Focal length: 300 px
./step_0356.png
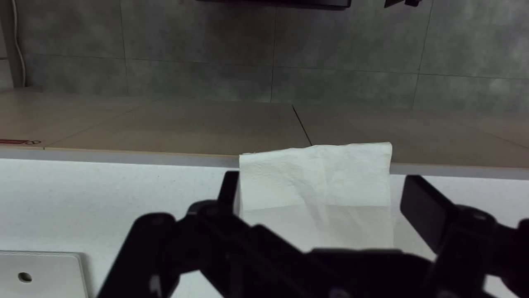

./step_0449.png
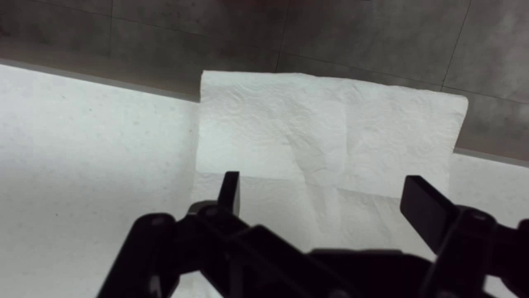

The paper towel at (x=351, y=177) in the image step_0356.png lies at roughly 430 millimetres from the camera.
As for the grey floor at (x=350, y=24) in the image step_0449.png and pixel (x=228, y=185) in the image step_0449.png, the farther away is the grey floor at (x=350, y=24) in the image step_0449.png.
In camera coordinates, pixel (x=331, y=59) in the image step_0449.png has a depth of 1094 millimetres.
